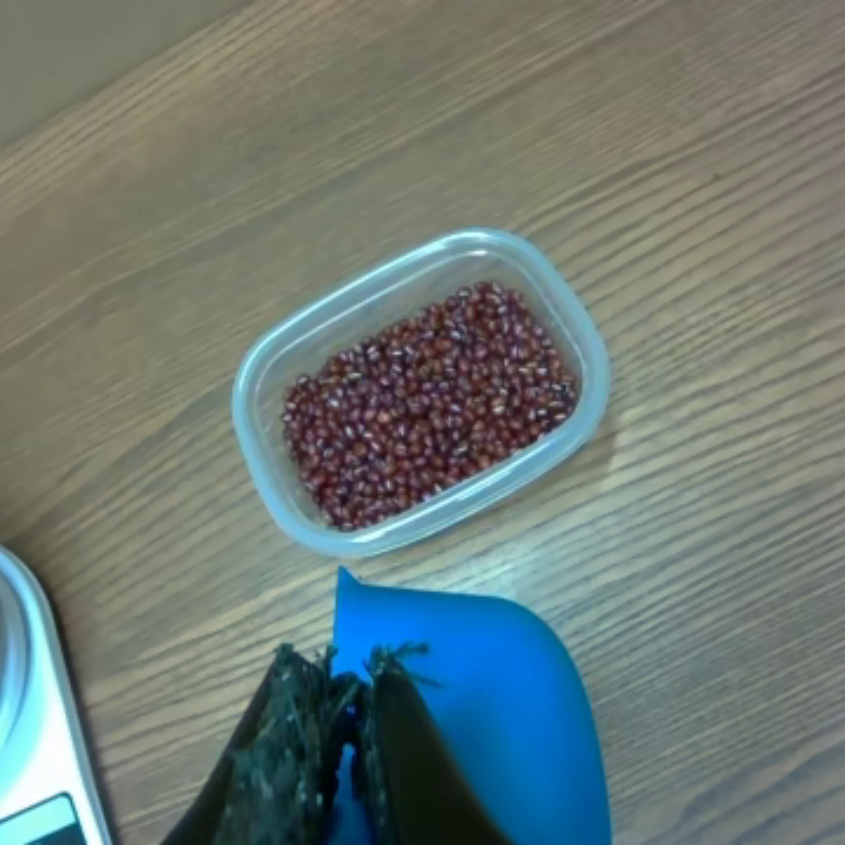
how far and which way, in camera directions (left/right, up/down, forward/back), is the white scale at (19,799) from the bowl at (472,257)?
Left by 0.221m; down by 0.264m; forward by 0.021m.

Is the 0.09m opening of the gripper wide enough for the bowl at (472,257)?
No.

